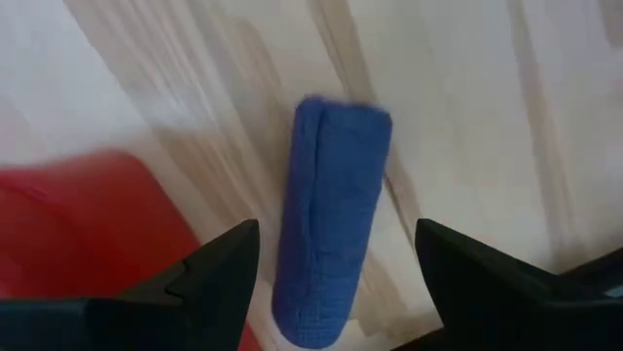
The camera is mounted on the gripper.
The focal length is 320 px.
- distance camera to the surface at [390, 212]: 17 centimetres
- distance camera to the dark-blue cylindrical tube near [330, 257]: 14 centimetres
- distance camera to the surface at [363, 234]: 14 centimetres
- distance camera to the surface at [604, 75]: 16 centimetres
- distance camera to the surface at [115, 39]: 14 centimetres
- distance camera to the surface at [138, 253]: 14 centimetres
